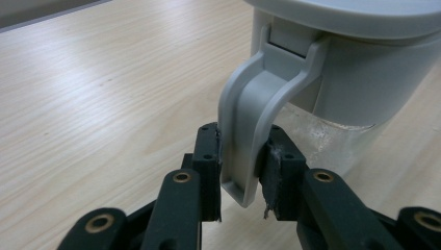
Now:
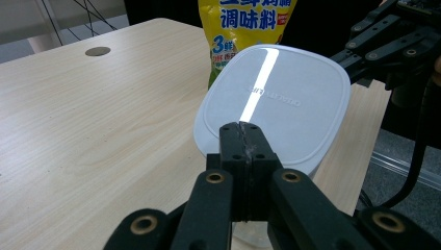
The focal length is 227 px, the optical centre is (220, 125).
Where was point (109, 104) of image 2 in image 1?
[234, 38]
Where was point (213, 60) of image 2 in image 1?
out of view
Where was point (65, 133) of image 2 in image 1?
[195, 62]
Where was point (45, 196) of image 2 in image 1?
[194, 121]
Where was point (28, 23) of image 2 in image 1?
out of view
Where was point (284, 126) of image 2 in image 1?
out of view
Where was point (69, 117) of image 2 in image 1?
[195, 47]
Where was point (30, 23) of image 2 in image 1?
out of view
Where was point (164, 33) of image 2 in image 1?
out of view
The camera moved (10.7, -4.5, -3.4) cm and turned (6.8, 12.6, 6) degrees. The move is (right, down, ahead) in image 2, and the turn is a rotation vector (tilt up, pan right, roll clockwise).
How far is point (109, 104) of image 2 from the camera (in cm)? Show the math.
Same point in image 1: (234, 38)
Lens distortion: small
Without the rotation = (234, 38) rotated by (-6.8, -12.6, -6) degrees = (177, 68)
Shift in x = 177 - 109 = 68 px
Pixels from centre = 177 - 220 = -43 px
Depth = (focal length × move right - pixels from centre × move ahead) / shift = (227 × 10.7 - (-43) × (-3.4)) / 68 = (2428.9 - 146.2) / 68 = 2282.7 / 68 = 33.6 cm
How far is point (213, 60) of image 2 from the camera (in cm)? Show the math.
Same point in image 1: out of view, so can't triangulate
Depth ≈ 29.7 cm
